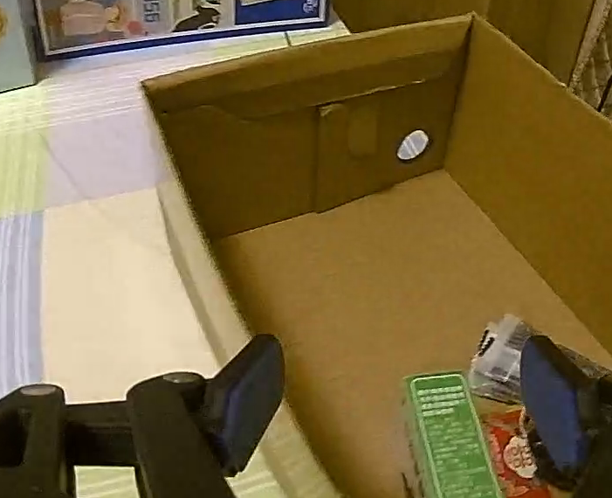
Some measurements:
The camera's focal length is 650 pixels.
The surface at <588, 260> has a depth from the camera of 35.5 cm.
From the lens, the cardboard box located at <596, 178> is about 32.7 cm away.
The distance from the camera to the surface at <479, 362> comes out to 33.4 cm.
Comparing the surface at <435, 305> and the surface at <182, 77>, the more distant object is the surface at <435, 305>.
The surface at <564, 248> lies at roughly 37.3 cm from the camera.
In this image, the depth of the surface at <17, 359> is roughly 35.4 cm.
